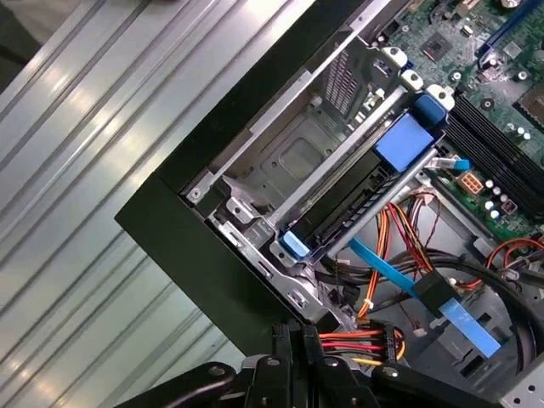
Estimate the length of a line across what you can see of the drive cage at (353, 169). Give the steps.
Actual span ~ 14.1 cm
Opposite edges: (256, 271), (436, 84)
Span in the image = sqrt((436 - 256)**2 + (271 - 84)**2) = 260 px
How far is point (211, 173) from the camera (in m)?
0.185
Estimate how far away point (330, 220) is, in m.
0.193
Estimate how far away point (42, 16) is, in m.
0.377
